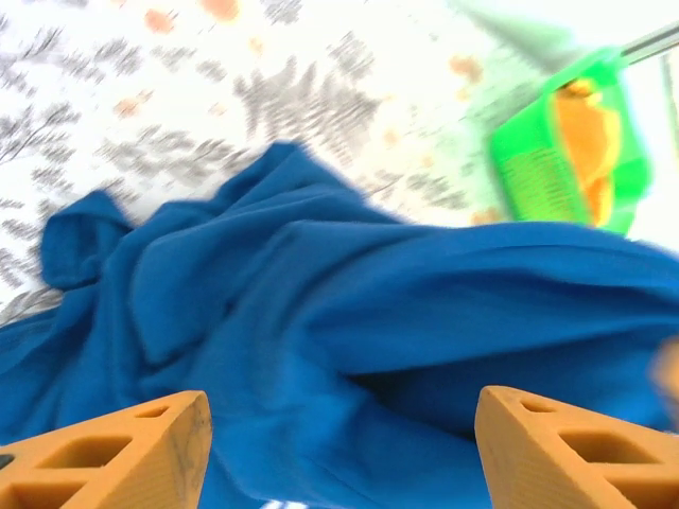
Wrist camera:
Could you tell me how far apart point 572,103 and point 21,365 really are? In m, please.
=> 0.656 metres
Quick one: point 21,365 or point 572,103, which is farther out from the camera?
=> Point 572,103
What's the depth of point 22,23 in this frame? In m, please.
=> 0.228 metres
